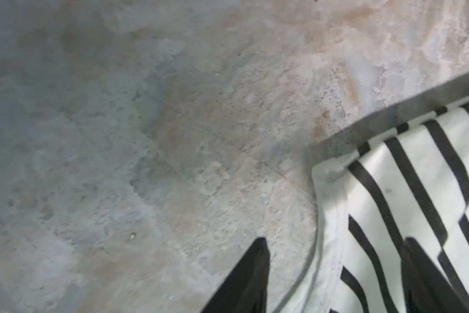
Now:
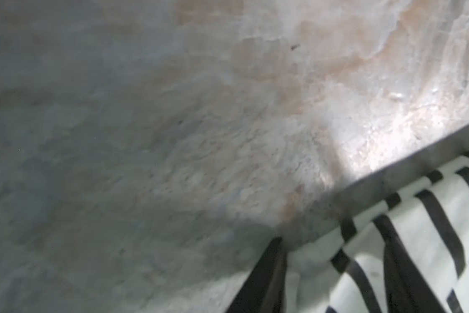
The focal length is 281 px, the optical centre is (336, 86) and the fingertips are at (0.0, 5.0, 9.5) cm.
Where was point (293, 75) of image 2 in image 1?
[317, 21]
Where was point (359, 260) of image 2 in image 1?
[374, 176]
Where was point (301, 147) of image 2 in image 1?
[325, 80]
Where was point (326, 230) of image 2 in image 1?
[347, 151]
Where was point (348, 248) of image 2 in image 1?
[363, 160]
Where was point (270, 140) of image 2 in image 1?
[301, 72]
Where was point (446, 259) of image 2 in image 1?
[449, 177]
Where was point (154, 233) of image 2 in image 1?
[222, 137]
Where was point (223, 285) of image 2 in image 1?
[270, 187]
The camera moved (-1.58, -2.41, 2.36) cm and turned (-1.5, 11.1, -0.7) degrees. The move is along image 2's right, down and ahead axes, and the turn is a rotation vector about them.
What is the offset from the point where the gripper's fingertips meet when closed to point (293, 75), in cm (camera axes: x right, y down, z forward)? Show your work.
Match in image 1: (317, 21)
Lens distortion: small
With the camera's turn undone = (317, 21) rotated by (1.5, -11.1, 0.7) degrees = (261, 10)
Shift in y = 10 − 75 = -65 px
Pixels from centre = 10 − 86 = -76 px
Depth = (focal length × move down − pixels from centre × move ahead) ÷ shift = (281 × (-2.41) − (-76) × 2.36) ÷ (-65) = (-677.21 − (-179.36)) ÷ (-65) = -497.85 ÷ (-65) = 7.7 cm
Right of the camera = (x − centre x) × depth ÷ focal length = (293 − 336) × 7.7 ÷ 281 = -1.2 cm
Down from the camera = (y − centre y) × depth ÷ focal length = (75 − 86) × 7.7 ÷ 281 = -0.3 cm
From the fingertips = (right, down, depth) − fingertips = (-1.2, -0.3, 7.7) − (0.0, 5.0, 9.5) = (-1.2, -5.3, -1.8) cm
If I closed now, would that point be between the fingertips? no
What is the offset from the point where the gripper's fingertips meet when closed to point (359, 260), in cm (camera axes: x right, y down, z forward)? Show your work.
Match in image 1: (374, 176)
Lens distortion: small
With the camera's turn undone = (374, 176) rotated by (1.5, -11.1, 0.7) degrees = (318, 167)
Shift in y = 167 − 260 = -93 px
Pixels from centre = 167 − 86 = 81 px
Depth = (focal length × move down − pixels from centre × move ahead) ÷ shift = (281 × (-2.41) − 81 × 2.36) ÷ (-93) = (-677.21 − 191.16) ÷ (-93) = -868.37 ÷ (-93) = 9.3 cm
Right of the camera ≈ 0.8 cm
Down from the camera ≈ 5.4 cm
From the fingertips = (right, down, depth) − fingertips = (0.8, 5.4, 9.3) − (0.0, 5.0, 9.5) = (0.8, 0.4, -0.2) cm
If I closed now, would that point be between the fingertips? yes
